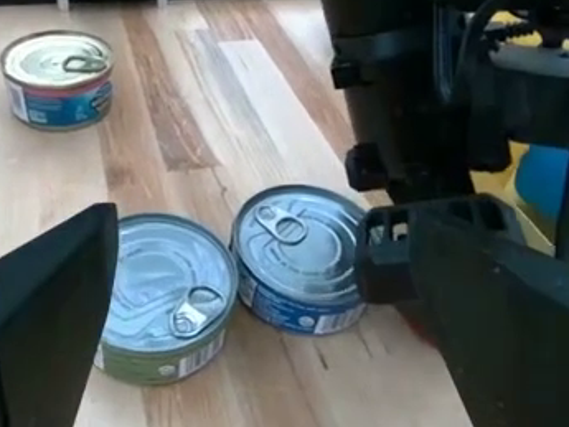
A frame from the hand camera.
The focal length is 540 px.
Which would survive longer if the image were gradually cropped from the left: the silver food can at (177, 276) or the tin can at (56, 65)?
the silver food can
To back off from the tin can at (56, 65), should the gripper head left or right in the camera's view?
right
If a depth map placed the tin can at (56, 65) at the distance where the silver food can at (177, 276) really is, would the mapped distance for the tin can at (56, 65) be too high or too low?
too low
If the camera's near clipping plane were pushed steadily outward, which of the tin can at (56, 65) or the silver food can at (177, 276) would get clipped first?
the silver food can
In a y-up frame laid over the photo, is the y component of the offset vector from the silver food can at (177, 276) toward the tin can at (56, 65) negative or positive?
positive
